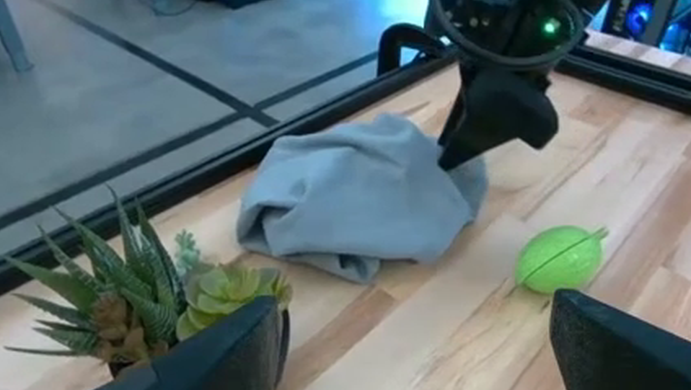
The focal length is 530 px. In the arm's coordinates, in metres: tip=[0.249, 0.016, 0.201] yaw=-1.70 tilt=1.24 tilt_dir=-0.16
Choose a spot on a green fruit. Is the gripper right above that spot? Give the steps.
Green fruit: pixel (559, 260)
Spot straight below the gripper: below the picture
Gap right in the picture ≈ 0.148 m
Gap up in the picture ≈ 0.214 m
Picture right, in the arm's axes = (cos(yaw), sin(yaw)) = (cos(-1.70), sin(-1.70)) = (-0.129, -0.992)
Picture up, in the arm's axes = (-sin(yaw), cos(yaw)) = (0.992, -0.129)
Move = gap right × picture right + gap up × picture up = 0.148 × (-0.129, -0.992) + 0.214 × (0.992, -0.129) = (0.193, -0.174) m
Goal = tip + move = (0.249, 0.016) + (0.193, -0.174) = (0.442, -0.158) m
Length of the move = √(0.193² + (-0.174)²) = 0.260 m
Lined up (within 0.02 m)? 0.260 ≥ 0.02, so no
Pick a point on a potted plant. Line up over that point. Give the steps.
Potted plant: pixel (147, 299)
Spot straight below the gripper: below the picture
Gap right in the picture ≈ -0.114 m
Gap up in the picture ≈ 0.116 m
Picture right, in the arm's axes = (cos(yaw), sin(yaw)) = (cos(-1.70), sin(-1.70)) = (-0.129, -0.992)
Picture up, in the arm's axes = (-sin(yaw), cos(yaw)) = (0.992, -0.129)
Move = gap right × picture right + gap up × picture up = -0.114 × (-0.129, -0.992) + 0.116 × (0.992, -0.129) = (0.130, 0.098) m
Goal = tip + move = (0.249, 0.016) + (0.130, 0.098) = (0.379, 0.114) m
Length of the move = √(0.130² + 0.098²) = 0.163 m
Lined up already (within 0.02 m)? 0.163 ≥ 0.02, so no
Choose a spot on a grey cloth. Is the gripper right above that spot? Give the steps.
Grey cloth: pixel (352, 201)
Spot straight below the gripper: below the picture
Gap right in the picture ≈ -0.006 m
Gap up in the picture ≈ 0.258 m
Picture right, in the arm's axes = (cos(yaw), sin(yaw)) = (cos(-1.70), sin(-1.70)) = (-0.129, -0.992)
Picture up, in the arm's axes = (-sin(yaw), cos(yaw)) = (0.992, -0.129)
Move = gap right × picture right + gap up × picture up = -0.006 × (-0.129, -0.992) + 0.258 × (0.992, -0.129) = (0.257, -0.027) m
Goal = tip + move = (0.249, 0.016) + (0.257, -0.027) = (0.506, -0.011) m
Length of the move = √(0.257² + (-0.027)²) = 0.258 m
Lined up (within 0.02 m)? 0.258 ≥ 0.02, so no
